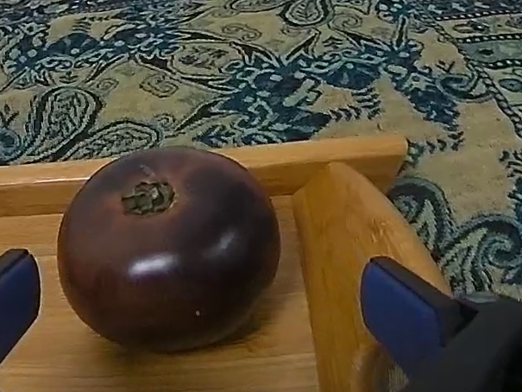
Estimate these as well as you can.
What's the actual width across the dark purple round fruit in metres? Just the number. 0.066
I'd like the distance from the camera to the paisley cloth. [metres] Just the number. 0.327
